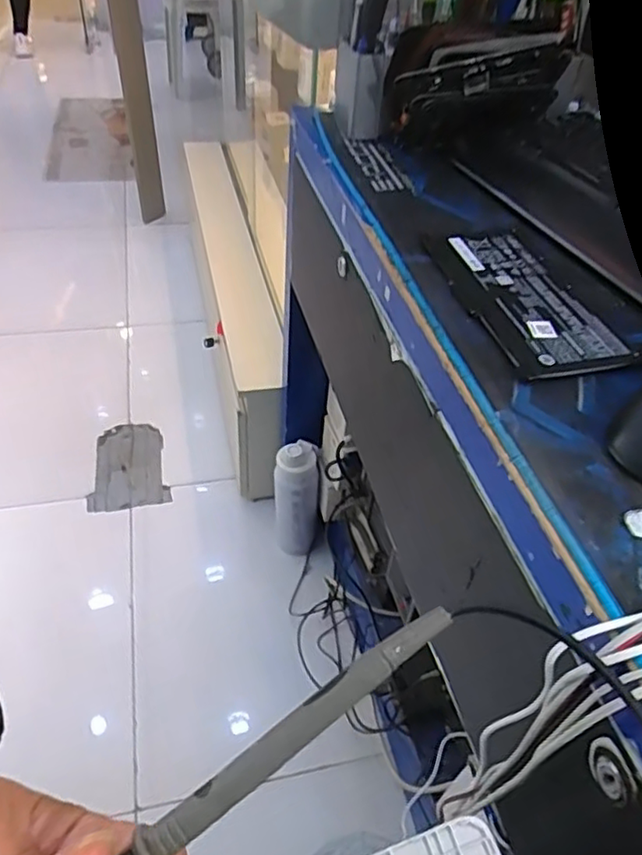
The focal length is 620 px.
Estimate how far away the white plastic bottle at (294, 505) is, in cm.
115.0
